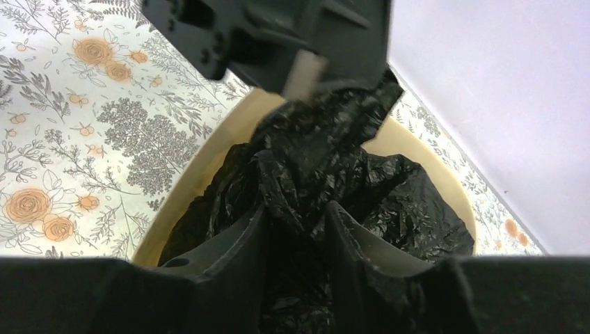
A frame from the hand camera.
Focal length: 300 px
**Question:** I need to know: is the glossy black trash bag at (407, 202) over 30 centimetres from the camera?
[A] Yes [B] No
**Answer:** [B]

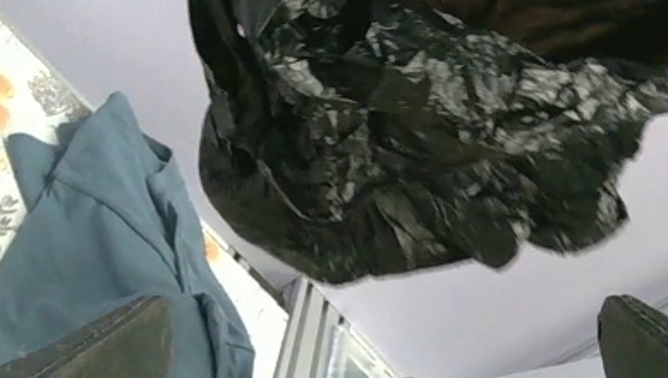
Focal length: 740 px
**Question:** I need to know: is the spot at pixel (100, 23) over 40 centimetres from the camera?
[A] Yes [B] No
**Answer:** [A]

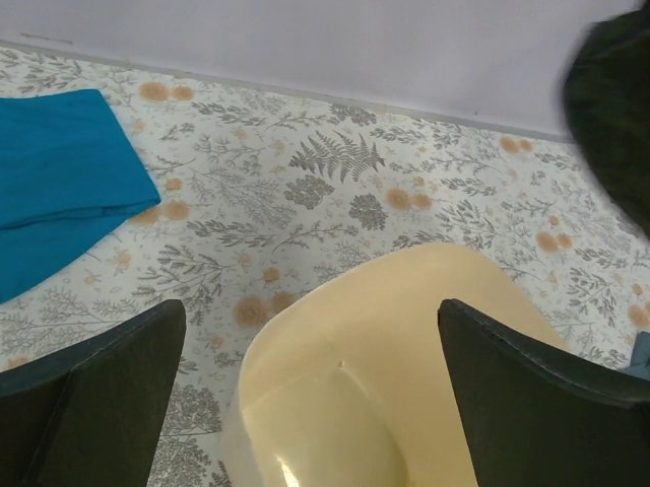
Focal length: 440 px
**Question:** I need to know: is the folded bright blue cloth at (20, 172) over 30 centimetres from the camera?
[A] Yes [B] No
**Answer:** [A]

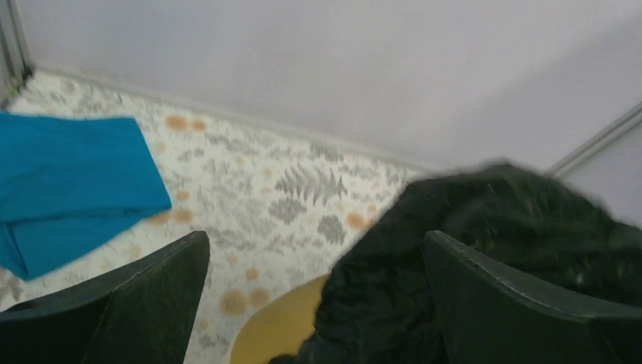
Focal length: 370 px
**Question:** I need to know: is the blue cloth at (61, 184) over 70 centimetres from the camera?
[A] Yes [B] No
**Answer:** [B]

